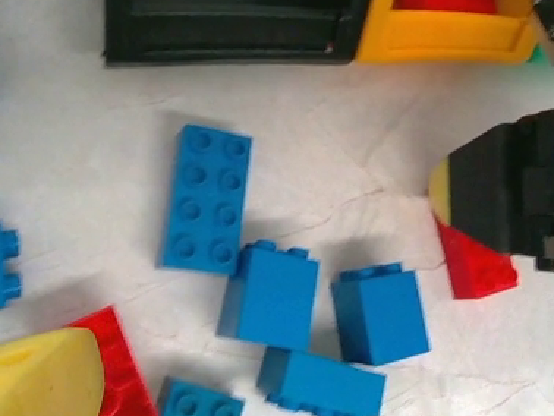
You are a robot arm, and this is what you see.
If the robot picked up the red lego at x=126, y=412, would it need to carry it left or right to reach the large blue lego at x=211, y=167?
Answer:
right
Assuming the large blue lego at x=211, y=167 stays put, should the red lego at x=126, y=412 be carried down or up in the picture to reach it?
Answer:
up
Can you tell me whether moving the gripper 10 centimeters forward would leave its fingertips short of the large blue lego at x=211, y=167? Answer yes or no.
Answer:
yes
